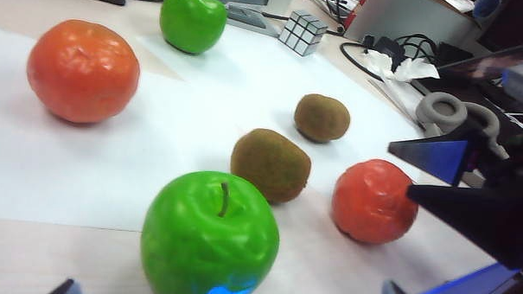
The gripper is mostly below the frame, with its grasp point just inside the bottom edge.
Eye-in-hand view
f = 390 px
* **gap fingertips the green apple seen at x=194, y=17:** 0.411 meters
